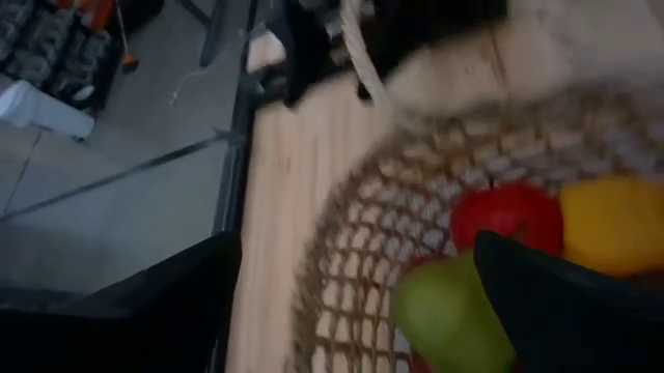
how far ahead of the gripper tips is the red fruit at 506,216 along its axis It's 11.8 cm.
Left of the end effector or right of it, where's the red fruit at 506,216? My answer: right.
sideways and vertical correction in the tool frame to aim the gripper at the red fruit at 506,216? Shift 11.0 cm right and 4.2 cm down.
